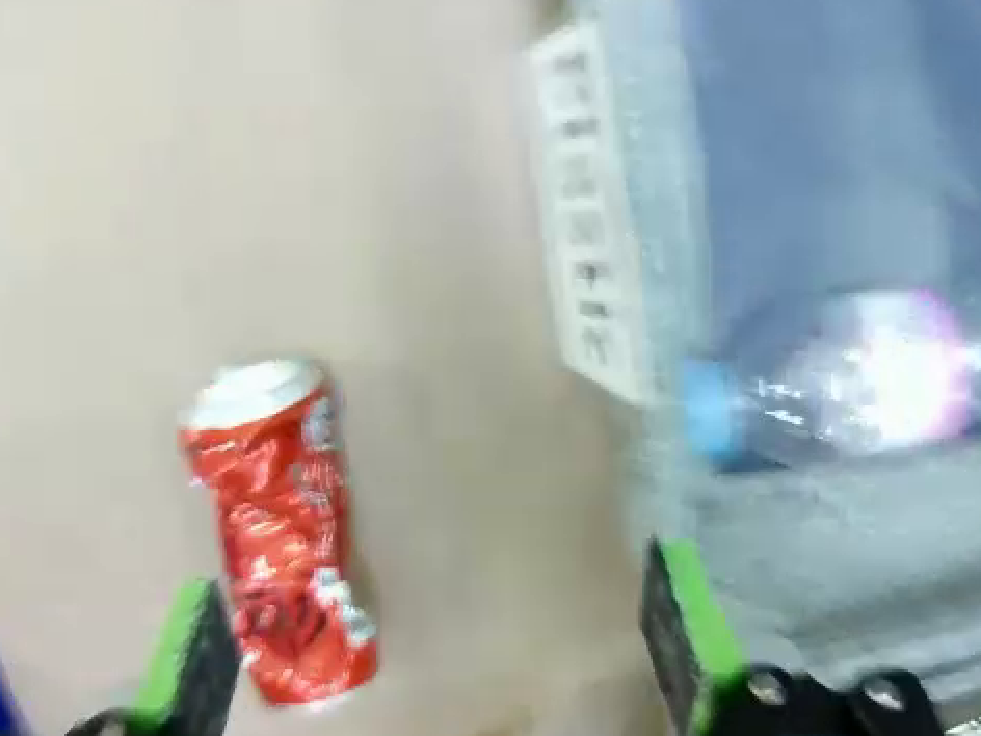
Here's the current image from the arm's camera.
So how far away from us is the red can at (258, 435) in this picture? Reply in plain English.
I'd estimate 24.3 cm.
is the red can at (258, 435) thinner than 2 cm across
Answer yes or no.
no
